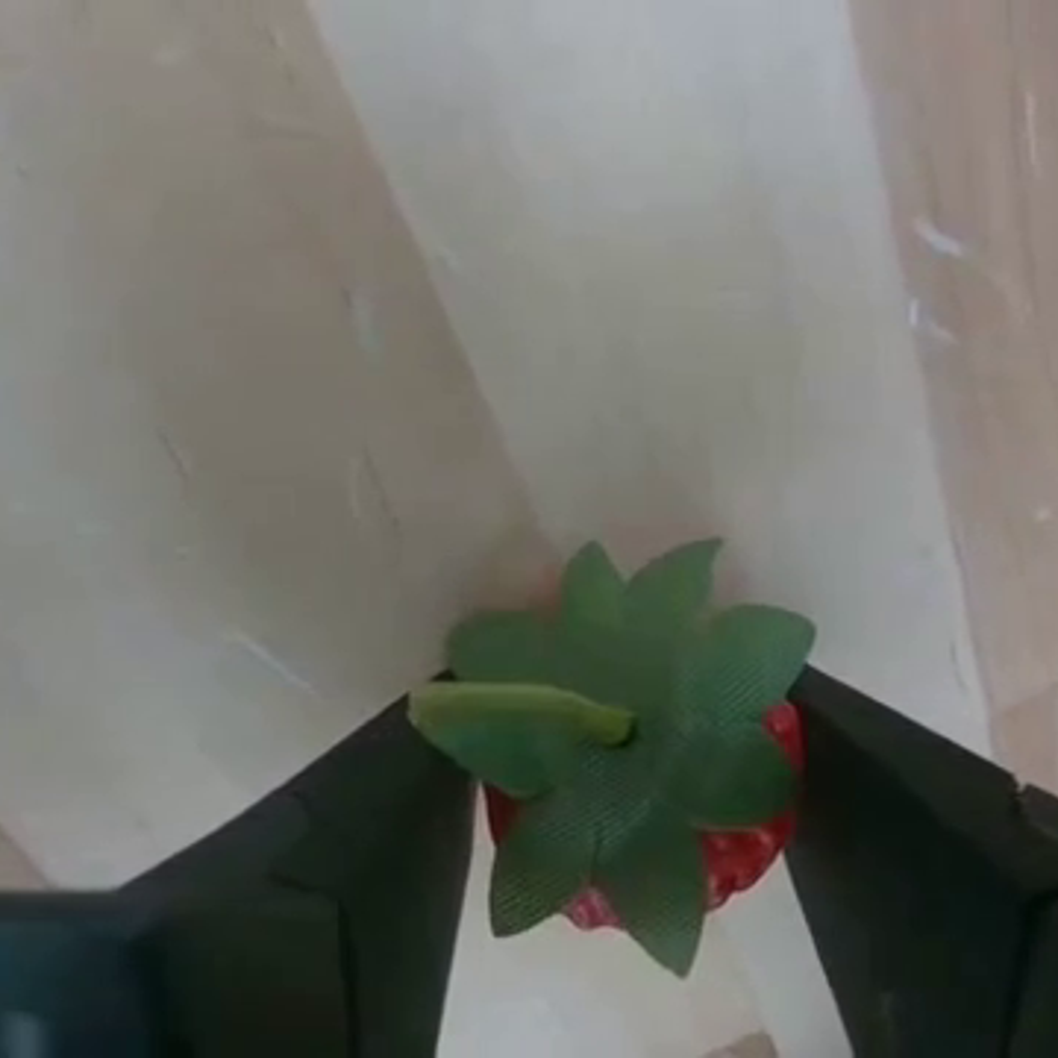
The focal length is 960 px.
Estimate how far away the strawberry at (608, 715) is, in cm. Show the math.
True span ≈ 3.4 cm
Opposite edges: (591, 925), (621, 574)
Apparent span = √((621 − 591)² + (925 − 574)²) = 352 px
Depth = focal length × true span / apparent span = 960 × 3.4 / 352 = 9.3 cm
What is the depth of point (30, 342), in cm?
8.4
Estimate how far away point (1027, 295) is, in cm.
10.1
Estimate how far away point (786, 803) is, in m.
0.089
